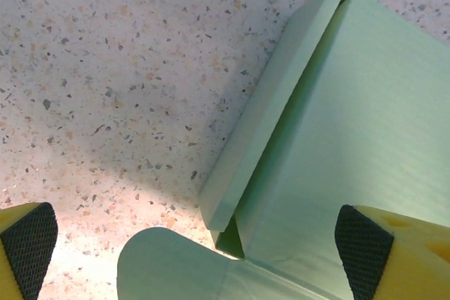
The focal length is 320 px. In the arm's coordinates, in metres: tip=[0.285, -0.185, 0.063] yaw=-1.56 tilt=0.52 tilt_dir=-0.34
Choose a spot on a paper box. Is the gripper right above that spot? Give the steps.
Paper box: pixel (345, 121)
Going straight down, the gripper lands at: (174, 180)
Error right in the picture ≈ 0.056 m
Error up in the picture ≈ 0.029 m
Picture right, in the arm's axes = (cos(yaw), sin(yaw)) = (cos(-1.56), sin(-1.56)) = (0.011, -1.000)
Picture up, in the arm's axes = (-sin(yaw), cos(yaw)) = (1.000, 0.011)
Move = error right × picture right + error up × picture up = 0.056 × (0.011, -1.000) + 0.029 × (1.000, 0.011) = (0.030, -0.056) m
New position = tip + move = (0.285, -0.185) + (0.030, -0.056) = (0.315, -0.241) m
Distance to move = √(0.030² + (-0.056)²) = 0.064 m
Lined up (within 0.02 m)? 0.064 ≥ 0.02, so no
